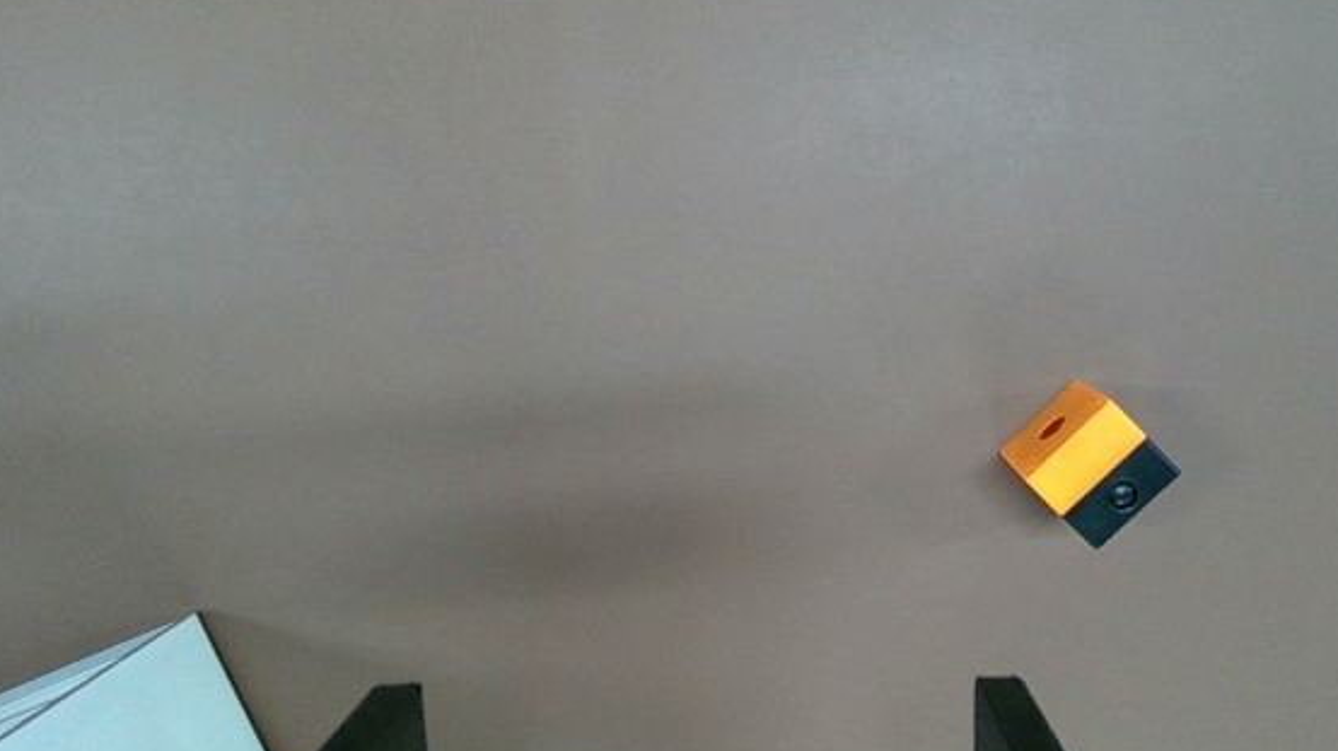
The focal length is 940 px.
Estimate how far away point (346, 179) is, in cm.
63.0
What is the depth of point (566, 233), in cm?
63.0
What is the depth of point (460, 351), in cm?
64.5
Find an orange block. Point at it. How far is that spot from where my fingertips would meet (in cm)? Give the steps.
Where the fingertips would meet: at (700, 696), depth ≈ 16.4 cm
Orange block: at (1080, 435), depth ≈ 56.5 cm
Forward = object depth − fingertip depth = 56.5 − 16.4 = 40.1 cm
Right of the fingertips ≈ 20.4 cm
Down from the fingertips ≈ -1.2 cm
Total distance = √(forward² + right² + down²) = √(40.1² + 20.4² + (-1.2)²) = 45.0 cm
